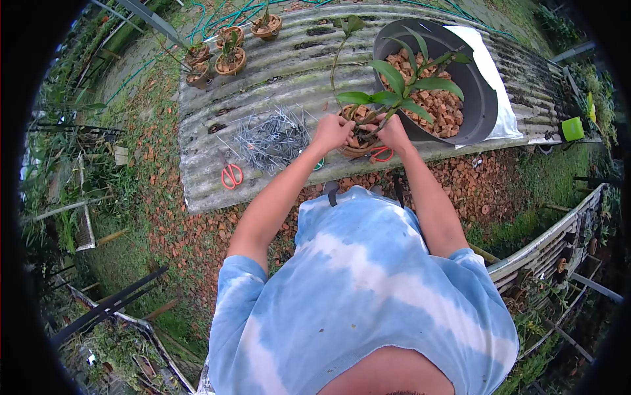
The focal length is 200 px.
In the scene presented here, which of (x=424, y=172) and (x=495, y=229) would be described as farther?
(x=495, y=229)

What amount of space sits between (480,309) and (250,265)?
0.340 metres

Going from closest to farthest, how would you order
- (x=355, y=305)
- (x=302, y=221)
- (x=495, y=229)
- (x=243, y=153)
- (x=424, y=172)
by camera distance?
(x=355, y=305), (x=424, y=172), (x=302, y=221), (x=243, y=153), (x=495, y=229)

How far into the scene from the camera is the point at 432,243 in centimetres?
37.2

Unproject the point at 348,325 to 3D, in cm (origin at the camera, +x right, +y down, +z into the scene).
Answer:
(2.0, 12.0, 17.0)

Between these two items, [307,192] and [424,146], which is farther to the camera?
[307,192]

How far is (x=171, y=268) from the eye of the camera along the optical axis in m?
1.362

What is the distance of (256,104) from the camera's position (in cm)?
76.8

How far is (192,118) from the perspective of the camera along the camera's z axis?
75.1 centimetres

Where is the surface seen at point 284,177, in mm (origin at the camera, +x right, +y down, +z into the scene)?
(-84, -48, 394)

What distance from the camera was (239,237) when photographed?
0.334 metres

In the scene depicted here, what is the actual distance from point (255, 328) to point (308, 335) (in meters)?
0.075

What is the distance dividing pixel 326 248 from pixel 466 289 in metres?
0.221

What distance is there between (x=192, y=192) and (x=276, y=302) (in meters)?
0.827

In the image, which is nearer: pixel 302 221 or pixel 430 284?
pixel 430 284

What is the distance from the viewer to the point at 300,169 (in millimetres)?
401

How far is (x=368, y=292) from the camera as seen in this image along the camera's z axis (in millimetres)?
208

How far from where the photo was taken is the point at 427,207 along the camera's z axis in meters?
0.396

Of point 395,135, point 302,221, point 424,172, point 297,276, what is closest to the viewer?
point 297,276

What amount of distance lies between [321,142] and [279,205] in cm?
16.4

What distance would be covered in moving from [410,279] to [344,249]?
10.6 centimetres

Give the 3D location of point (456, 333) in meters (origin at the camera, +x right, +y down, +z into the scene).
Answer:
(0.141, 0.143, 0.152)

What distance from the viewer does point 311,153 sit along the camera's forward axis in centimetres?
41.4
